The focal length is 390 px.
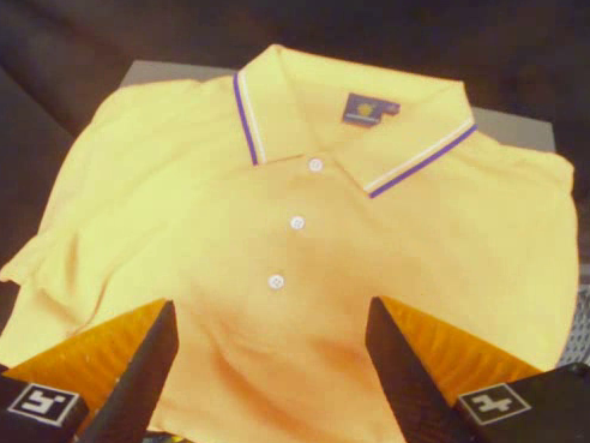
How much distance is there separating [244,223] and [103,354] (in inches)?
5.29

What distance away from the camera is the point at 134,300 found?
219 millimetres

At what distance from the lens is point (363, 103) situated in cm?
24.4

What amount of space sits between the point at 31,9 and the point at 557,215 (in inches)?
39.29

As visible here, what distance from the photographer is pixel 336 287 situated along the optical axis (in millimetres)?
216

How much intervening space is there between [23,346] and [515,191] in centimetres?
34.9

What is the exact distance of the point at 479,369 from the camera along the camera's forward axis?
9.8 centimetres

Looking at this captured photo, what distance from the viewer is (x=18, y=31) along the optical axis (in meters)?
0.660

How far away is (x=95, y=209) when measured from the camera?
234 millimetres

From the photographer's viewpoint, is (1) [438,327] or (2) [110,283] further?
(2) [110,283]

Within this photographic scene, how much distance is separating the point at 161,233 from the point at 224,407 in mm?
129

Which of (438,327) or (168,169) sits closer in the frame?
(438,327)

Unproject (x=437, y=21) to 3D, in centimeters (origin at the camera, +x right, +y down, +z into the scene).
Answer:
(27.1, -40.8, 58.4)

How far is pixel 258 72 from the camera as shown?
0.249 meters

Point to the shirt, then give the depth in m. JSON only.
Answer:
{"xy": [286, 259], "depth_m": 0.221}

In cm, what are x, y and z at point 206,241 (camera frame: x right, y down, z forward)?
(-5.2, 1.5, 22.6)

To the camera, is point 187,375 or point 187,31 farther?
point 187,31

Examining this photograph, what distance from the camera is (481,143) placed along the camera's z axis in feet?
0.771
